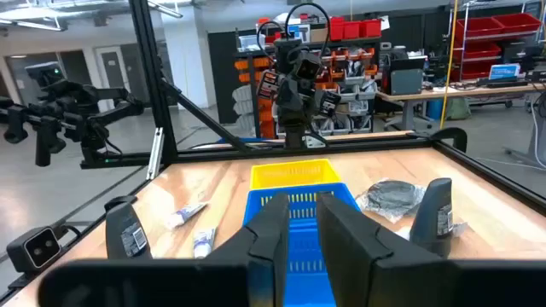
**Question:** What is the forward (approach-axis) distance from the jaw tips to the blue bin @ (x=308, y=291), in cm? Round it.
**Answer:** 14 cm

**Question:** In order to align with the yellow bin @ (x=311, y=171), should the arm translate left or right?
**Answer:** Right

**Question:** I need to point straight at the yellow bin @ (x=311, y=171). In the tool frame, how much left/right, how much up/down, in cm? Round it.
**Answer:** 6 cm to the right and 17 cm down

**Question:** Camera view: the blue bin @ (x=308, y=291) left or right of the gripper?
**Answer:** Right

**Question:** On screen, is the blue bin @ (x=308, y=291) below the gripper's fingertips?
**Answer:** Yes

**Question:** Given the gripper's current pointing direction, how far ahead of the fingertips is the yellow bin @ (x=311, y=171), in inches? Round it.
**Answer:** 16 in

